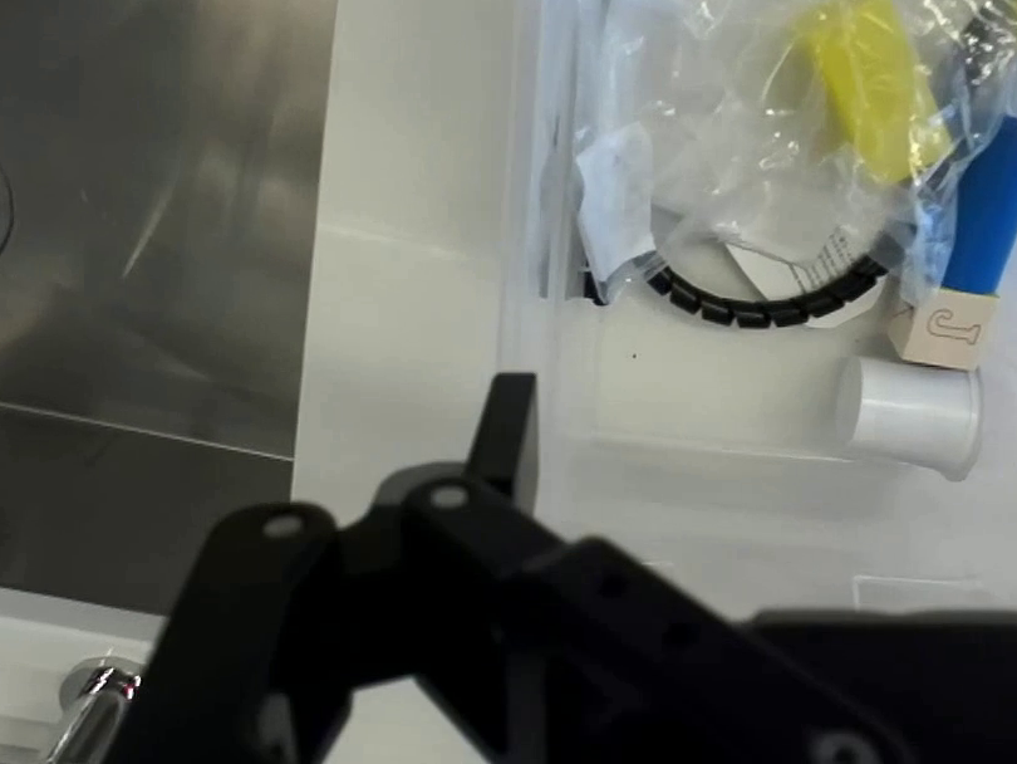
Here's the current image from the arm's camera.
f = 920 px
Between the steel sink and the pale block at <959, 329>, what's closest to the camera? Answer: The pale block.
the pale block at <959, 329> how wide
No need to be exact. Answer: 3 cm.
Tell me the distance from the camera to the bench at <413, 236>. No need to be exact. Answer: 37 cm.
